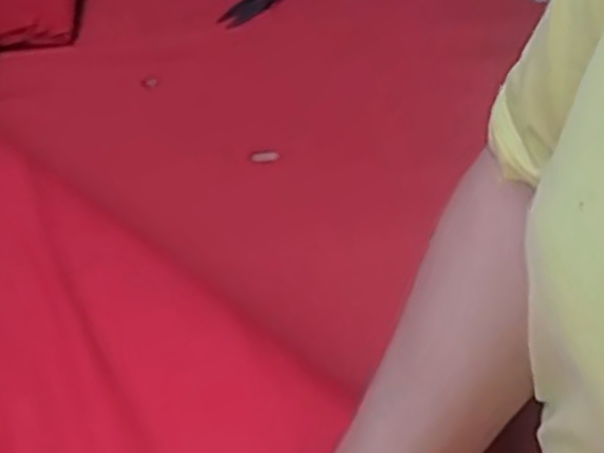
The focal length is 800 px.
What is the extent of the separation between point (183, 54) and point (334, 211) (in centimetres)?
19.2

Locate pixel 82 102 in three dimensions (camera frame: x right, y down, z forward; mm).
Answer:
(-160, -91, 588)

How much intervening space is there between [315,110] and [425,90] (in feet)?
0.270

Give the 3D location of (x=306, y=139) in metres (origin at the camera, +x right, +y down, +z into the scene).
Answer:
(0.004, -0.061, 0.557)

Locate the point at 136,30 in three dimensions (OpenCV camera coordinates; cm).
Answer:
(-12.9, -15.5, 62.7)

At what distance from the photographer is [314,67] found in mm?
599

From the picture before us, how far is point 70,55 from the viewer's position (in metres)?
0.628

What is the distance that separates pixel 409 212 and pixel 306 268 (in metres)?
0.077

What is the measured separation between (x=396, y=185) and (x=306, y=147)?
6.9 centimetres

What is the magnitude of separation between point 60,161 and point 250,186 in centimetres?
13.0

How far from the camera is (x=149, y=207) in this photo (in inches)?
20.54

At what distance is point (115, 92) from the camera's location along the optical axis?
0.591m

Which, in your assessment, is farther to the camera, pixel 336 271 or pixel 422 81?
pixel 422 81

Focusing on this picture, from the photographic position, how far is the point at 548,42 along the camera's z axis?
30.6cm

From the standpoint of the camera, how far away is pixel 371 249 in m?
0.510

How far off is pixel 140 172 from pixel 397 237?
0.177m

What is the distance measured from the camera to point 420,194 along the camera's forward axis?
20.68 inches

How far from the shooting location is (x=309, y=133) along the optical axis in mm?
560

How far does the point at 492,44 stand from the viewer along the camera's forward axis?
0.590 metres
